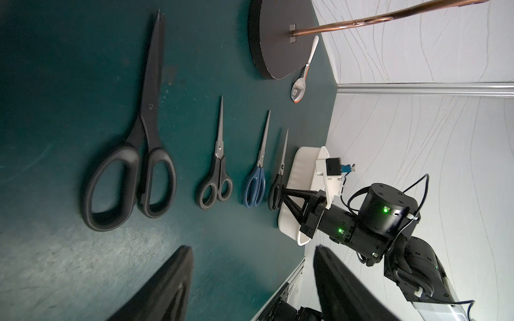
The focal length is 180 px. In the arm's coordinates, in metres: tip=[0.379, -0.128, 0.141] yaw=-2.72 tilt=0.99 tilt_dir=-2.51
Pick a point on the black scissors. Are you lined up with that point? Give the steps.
Black scissors: pixel (125, 154)
Going straight down, the gripper lands at: (140, 191)
Offset right in the image ≈ -0.006 m
Offset up in the image ≈ 0.035 m
Image right, in the arm's axes = (cos(yaw), sin(yaw)) = (cos(-2.72), sin(-2.72)) = (-0.912, -0.409)
Image up, in the arm's axes = (-sin(yaw), cos(yaw)) = (0.409, -0.912)
Move = offset right * image right + offset up * image up = -0.006 * (-0.912, -0.409) + 0.035 * (0.409, -0.912) = (0.020, -0.029) m
Target = tip + move = (0.379, -0.128) + (0.020, -0.029) = (0.399, -0.157) m
Distance to move = sqrt(0.020^2 + (-0.029)^2) = 0.035 m
Lined up (within 0.02 m)? 0.035 >= 0.02, so no
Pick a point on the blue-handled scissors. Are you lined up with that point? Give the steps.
Blue-handled scissors: pixel (254, 188)
Going straight down, the gripper lands at: (140, 191)
Offset right in the image ≈ 0.179 m
Offset up in the image ≈ -0.072 m
Image right, in the arm's axes = (cos(yaw), sin(yaw)) = (cos(-2.72), sin(-2.72)) = (-0.912, -0.409)
Image up, in the arm's axes = (-sin(yaw), cos(yaw)) = (0.409, -0.912)
Move = offset right * image right + offset up * image up = 0.179 * (-0.912, -0.409) + (-0.072) * (0.409, -0.912) = (-0.193, -0.008) m
Target = tip + move = (0.379, -0.128) + (-0.193, -0.008) = (0.186, -0.136) m
Distance to move = sqrt((-0.193)^2 + (-0.008)^2) = 0.193 m
Lined up (within 0.02 m)? 0.193 >= 0.02, so no
